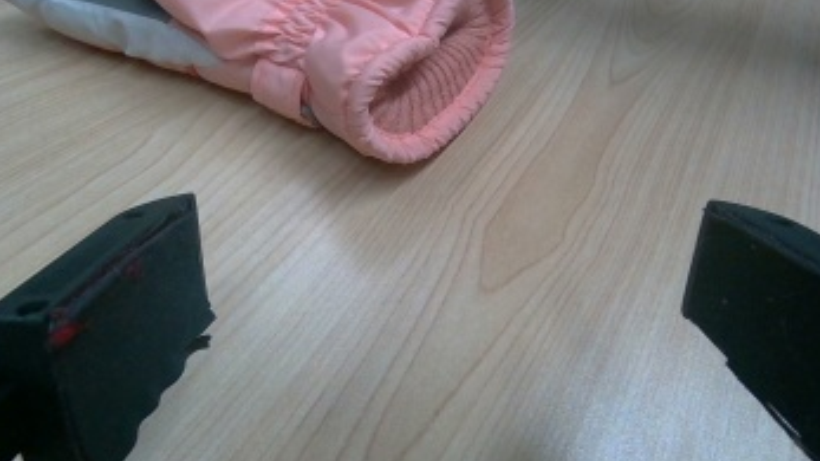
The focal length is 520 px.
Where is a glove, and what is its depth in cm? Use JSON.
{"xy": [369, 46], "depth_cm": 15.3}
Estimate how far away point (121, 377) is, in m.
0.068
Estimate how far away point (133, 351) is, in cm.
7.0
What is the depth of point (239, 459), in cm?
11.4
